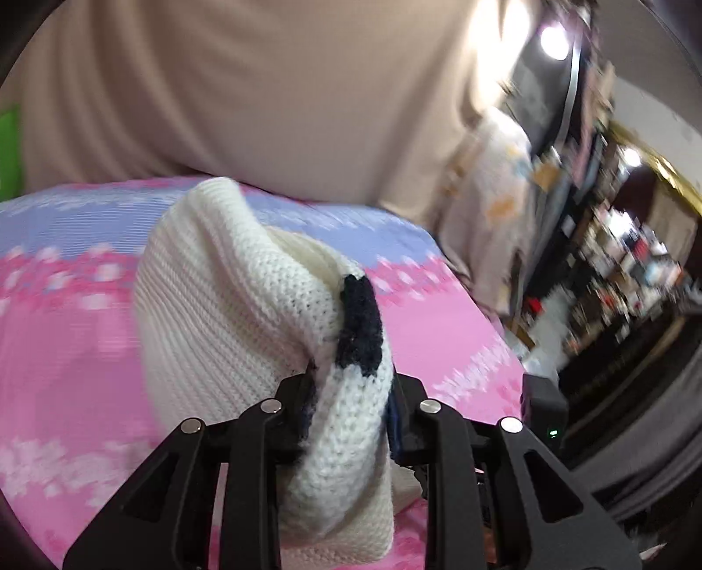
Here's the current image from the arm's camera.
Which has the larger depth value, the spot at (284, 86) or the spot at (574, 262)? the spot at (574, 262)
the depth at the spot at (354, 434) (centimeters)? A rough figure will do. approx. 7 centimeters
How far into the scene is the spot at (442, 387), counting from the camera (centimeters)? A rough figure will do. approx. 40 centimeters
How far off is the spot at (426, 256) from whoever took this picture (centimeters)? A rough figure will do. approx. 74 centimeters
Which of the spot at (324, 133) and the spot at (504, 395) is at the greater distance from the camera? the spot at (324, 133)
